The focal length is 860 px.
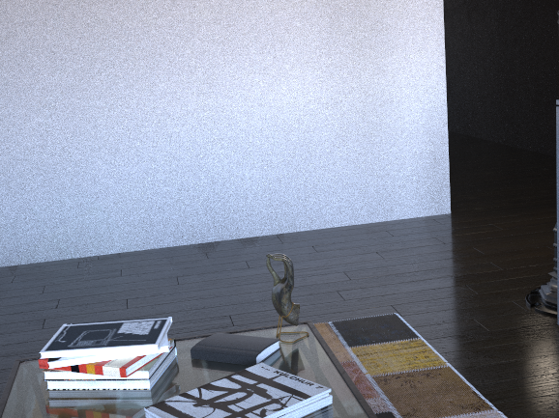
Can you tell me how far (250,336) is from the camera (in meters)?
2.08

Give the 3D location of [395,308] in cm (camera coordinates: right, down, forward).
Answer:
(48, 42, 357)

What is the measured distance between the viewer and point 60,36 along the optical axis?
474 centimetres

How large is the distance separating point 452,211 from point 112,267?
6.95ft

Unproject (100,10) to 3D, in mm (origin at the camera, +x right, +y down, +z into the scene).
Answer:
(-985, -1091, 4747)

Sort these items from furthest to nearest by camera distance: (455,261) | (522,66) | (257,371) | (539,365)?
1. (522,66)
2. (455,261)
3. (539,365)
4. (257,371)

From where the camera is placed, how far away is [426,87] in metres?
5.14

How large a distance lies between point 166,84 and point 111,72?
311 millimetres

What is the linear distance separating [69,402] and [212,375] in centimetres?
32

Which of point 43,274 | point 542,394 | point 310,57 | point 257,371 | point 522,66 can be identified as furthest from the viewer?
point 522,66

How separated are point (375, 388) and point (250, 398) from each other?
3.73ft

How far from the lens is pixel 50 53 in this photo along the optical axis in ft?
15.6

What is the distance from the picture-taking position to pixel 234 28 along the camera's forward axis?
192 inches

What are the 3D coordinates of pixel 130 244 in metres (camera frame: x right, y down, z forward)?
(-0.87, 0.21, 5.00)

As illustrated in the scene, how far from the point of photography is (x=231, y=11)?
4868 millimetres

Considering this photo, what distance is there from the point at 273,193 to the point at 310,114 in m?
0.51

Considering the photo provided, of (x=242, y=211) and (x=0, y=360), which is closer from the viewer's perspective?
(x=0, y=360)

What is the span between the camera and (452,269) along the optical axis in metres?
4.07

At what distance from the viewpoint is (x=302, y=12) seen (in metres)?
4.94

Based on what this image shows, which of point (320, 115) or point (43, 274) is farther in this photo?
point (320, 115)

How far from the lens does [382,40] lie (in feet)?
16.5

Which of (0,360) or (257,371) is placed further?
(0,360)

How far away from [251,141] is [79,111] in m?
0.99
